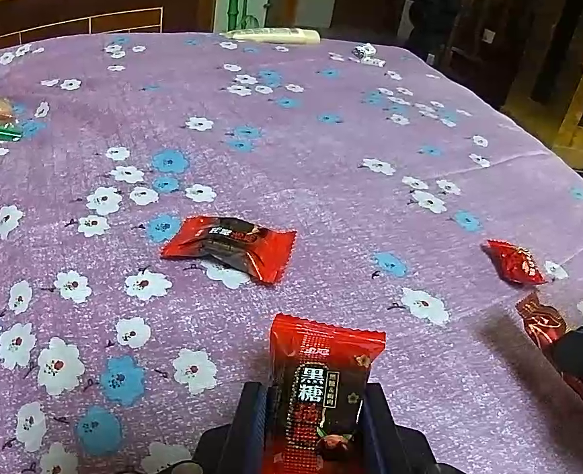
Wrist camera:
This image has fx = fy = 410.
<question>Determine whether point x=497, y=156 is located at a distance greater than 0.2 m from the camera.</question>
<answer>Yes.</answer>
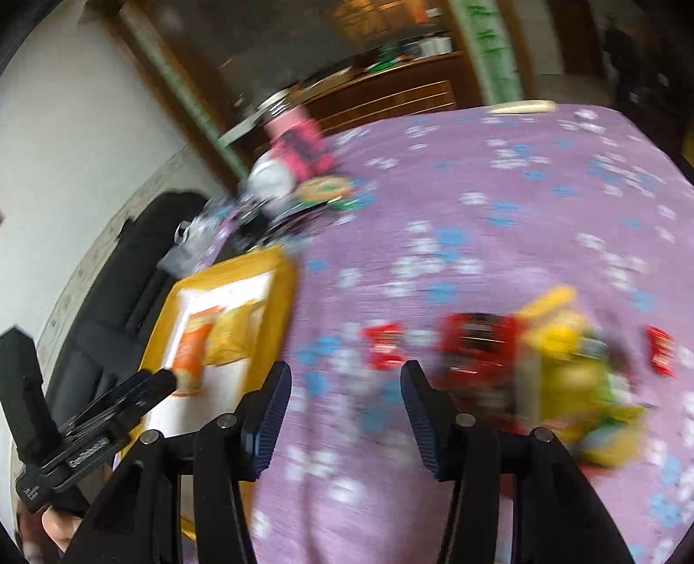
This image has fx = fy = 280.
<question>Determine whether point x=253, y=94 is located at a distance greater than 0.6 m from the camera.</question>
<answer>Yes.</answer>
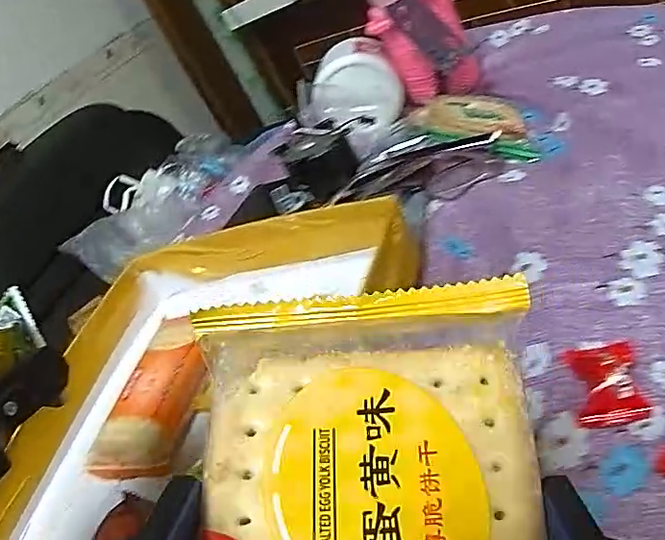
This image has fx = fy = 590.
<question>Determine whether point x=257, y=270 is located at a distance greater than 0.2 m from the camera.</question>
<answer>Yes.</answer>
